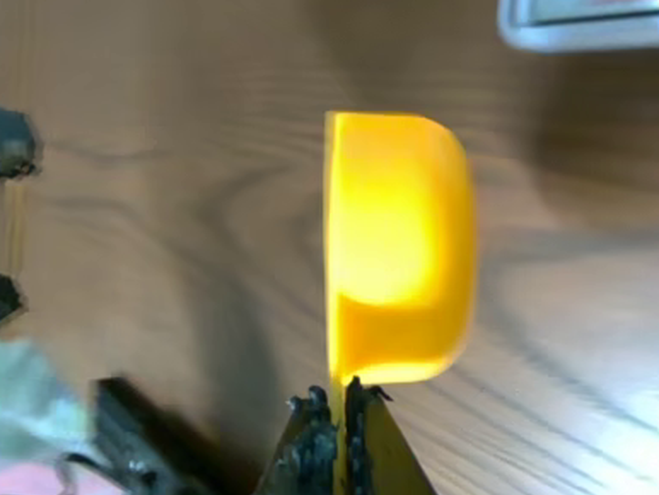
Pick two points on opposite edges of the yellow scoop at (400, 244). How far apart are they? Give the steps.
Real size ≈ 5.3 cm
Edge pixels: (400, 115), (400, 381)
Size in pixels = 381 - 115 = 266 px
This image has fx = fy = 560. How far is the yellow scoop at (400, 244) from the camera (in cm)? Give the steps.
Depth = focal length × real size / size in pixels = 560 × 5.3 / 266 = 11.2 cm
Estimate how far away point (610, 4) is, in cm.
16.5
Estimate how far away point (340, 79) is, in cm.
27.5
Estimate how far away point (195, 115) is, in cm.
38.5
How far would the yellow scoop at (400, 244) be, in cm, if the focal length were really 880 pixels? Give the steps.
Depth = focal length × real size / size in pixels = 880 × 5.3 / 266 = 17.5 cm
